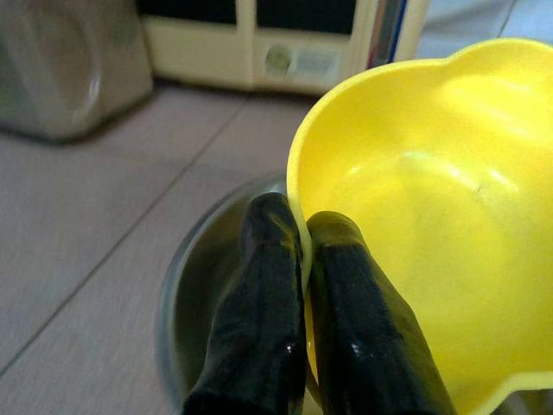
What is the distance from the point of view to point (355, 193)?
140 mm

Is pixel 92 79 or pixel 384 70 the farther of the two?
pixel 92 79

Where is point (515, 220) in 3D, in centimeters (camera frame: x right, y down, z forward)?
(9.5, 0.6, 13.8)

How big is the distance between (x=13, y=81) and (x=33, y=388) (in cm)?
18.5

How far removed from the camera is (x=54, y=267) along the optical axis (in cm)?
18.6

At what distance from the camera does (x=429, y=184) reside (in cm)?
14.7

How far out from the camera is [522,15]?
13.78 inches

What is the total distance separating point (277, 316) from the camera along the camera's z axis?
5.8cm

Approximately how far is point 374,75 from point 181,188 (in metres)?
0.16

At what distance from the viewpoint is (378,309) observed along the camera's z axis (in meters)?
0.06

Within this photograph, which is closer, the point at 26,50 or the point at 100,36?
the point at 26,50

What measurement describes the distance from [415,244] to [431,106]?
58 mm

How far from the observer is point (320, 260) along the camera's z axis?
73mm

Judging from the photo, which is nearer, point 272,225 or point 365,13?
point 272,225

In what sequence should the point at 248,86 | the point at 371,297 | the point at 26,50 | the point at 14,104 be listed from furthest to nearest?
the point at 248,86
the point at 14,104
the point at 26,50
the point at 371,297

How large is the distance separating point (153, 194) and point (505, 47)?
20.6 centimetres

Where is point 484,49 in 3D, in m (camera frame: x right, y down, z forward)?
(0.080, -0.061, 0.134)

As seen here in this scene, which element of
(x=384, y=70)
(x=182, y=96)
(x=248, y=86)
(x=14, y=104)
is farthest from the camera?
(x=182, y=96)

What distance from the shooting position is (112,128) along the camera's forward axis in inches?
11.48

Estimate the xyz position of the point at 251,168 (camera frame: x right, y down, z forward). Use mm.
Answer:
(-21, -28, 258)

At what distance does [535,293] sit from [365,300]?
0.10 metres

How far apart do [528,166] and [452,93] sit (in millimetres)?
42

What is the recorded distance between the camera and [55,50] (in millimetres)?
215
